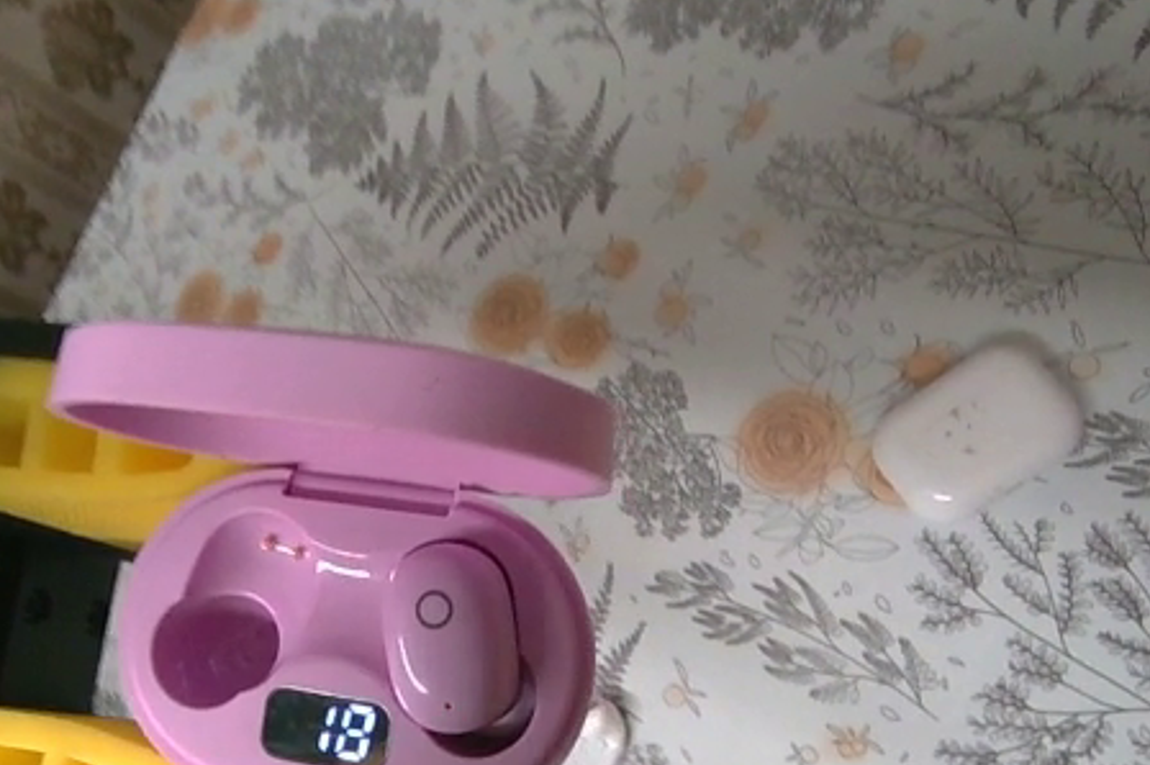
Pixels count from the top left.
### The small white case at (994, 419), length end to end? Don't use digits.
Two inches.

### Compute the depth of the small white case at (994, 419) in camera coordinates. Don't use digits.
Thirteen inches.

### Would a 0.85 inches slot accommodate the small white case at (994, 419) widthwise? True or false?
False.

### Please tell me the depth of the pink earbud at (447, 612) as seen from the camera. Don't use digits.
Four inches.

